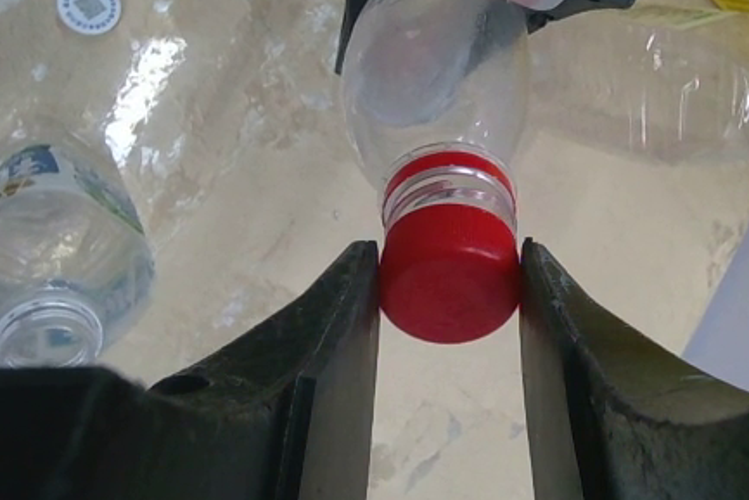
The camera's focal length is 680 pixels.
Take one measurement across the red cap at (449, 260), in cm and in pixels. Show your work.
Physical size ~ 3.1 cm
Edge pixels: (449, 205), (449, 343)
Size in pixels = 343 - 205 = 138 px
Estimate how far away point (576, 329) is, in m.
0.094
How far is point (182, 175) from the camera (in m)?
0.397
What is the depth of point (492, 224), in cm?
14.4
